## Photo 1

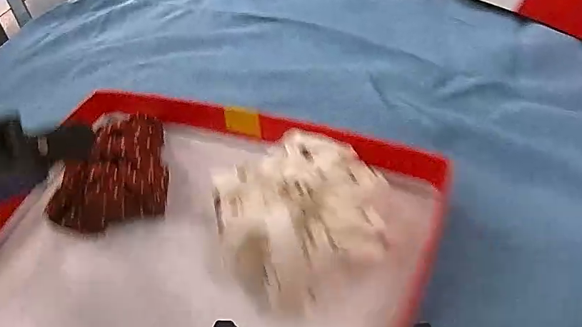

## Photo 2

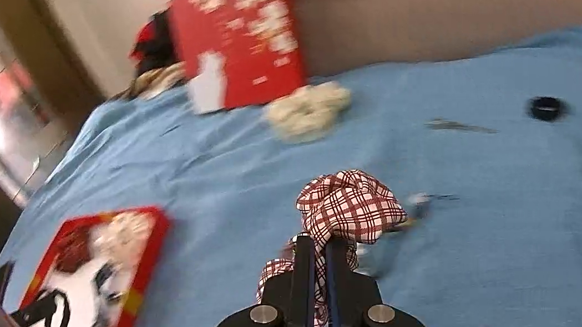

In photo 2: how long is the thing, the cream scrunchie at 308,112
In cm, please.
Around 12.2 centimeters long.
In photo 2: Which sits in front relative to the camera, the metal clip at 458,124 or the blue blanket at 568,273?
Pretty sure it's the blue blanket.
